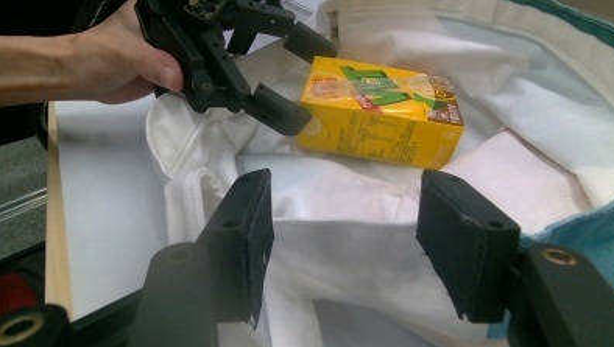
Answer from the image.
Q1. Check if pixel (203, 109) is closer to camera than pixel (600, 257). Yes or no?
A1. no

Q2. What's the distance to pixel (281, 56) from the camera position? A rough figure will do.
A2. ~27 centimeters

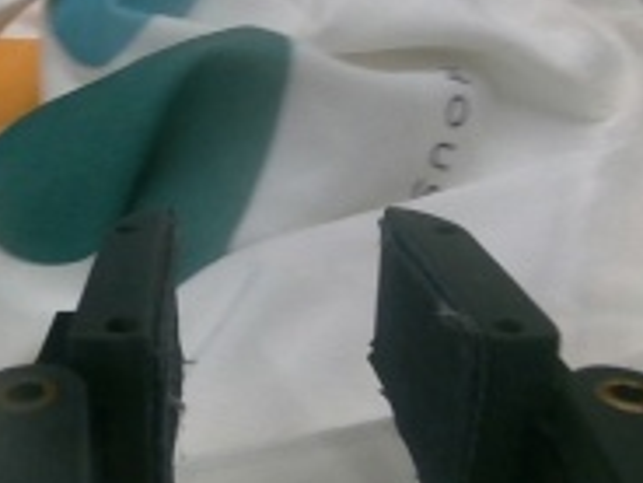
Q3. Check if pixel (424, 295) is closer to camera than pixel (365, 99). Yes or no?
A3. yes

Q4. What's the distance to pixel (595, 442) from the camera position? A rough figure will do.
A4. ~7 centimeters

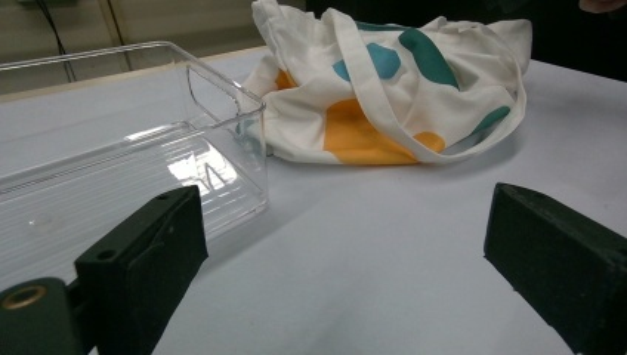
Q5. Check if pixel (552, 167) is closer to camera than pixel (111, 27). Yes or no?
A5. yes

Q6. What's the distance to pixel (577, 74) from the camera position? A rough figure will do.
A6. ~46 centimeters

